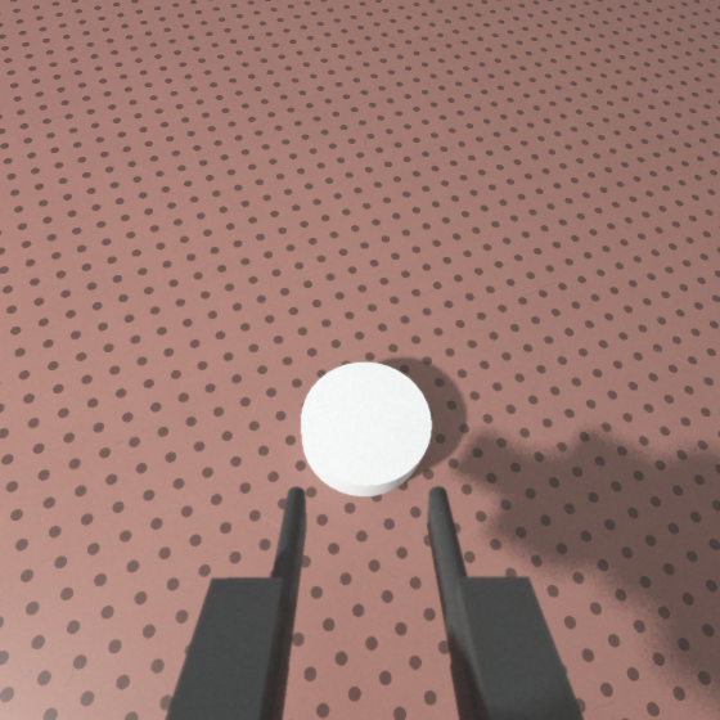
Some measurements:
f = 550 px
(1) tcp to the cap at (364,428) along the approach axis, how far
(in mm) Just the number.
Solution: 61
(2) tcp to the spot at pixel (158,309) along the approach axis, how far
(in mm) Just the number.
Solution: 118
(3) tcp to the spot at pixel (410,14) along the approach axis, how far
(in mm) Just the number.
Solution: 309
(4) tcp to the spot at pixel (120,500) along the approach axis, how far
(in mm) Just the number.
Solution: 50
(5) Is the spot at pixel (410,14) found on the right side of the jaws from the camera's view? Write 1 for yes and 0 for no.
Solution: 1
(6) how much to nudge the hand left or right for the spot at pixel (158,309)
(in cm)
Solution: left by 10
